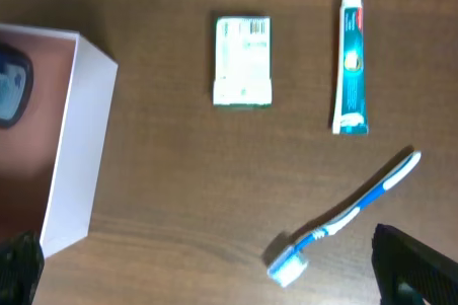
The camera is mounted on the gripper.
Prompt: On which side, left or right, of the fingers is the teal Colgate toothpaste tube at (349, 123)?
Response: Right

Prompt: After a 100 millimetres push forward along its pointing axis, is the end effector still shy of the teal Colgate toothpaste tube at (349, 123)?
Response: Yes

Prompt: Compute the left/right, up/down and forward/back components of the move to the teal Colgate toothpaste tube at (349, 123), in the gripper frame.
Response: 148 millimetres to the right / 61 millimetres down / 226 millimetres forward

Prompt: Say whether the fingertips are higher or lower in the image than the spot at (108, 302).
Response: Higher

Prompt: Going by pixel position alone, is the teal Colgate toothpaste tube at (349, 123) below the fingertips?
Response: No

